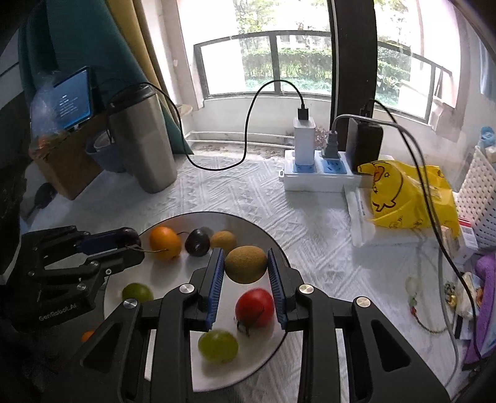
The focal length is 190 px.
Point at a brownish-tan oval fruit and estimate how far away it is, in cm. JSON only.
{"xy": [246, 264], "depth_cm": 11.1}
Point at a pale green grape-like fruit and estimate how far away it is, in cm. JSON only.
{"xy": [218, 346], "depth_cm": 10.1}
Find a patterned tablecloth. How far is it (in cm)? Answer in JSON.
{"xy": [248, 192], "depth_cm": 26.5}
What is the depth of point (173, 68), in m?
1.47
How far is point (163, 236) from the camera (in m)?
0.18
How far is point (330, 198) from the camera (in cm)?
23.2
